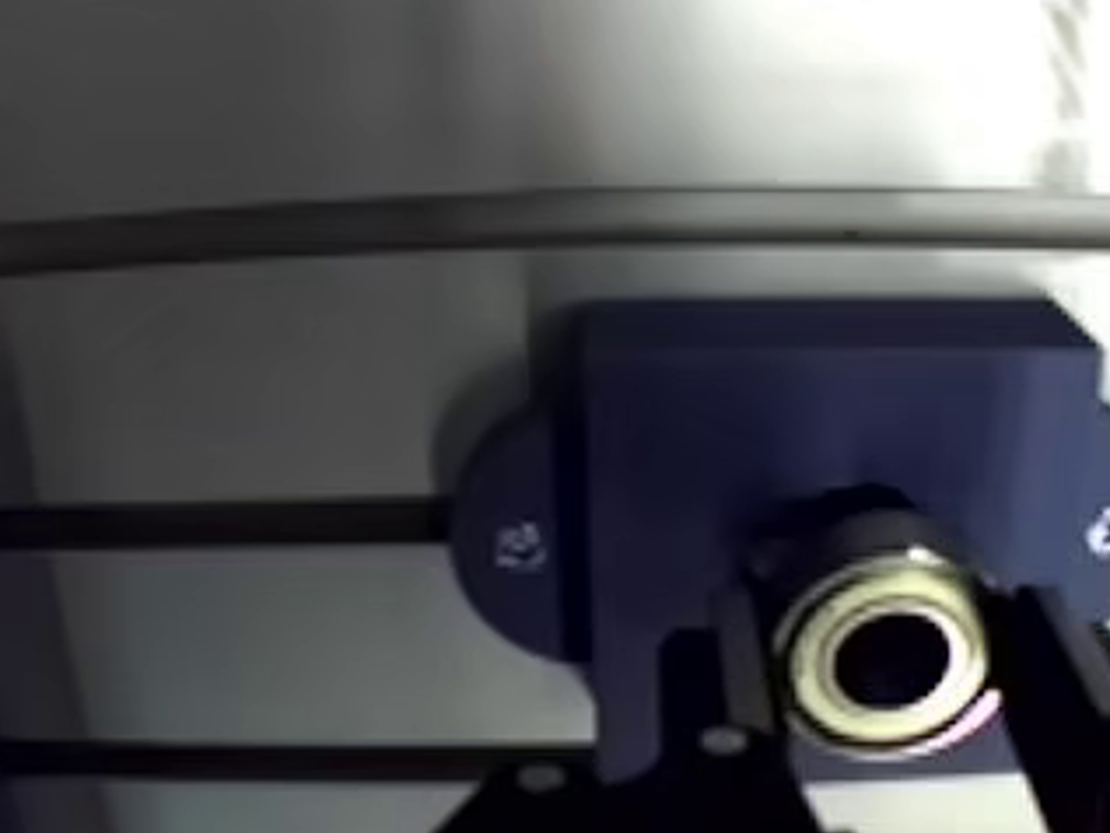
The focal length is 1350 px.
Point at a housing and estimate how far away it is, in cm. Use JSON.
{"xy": [807, 418], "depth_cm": 18.8}
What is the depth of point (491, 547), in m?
0.213
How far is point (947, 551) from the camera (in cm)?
17.7
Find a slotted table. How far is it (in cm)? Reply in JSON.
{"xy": [583, 54], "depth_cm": 18.7}
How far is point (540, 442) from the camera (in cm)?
20.6
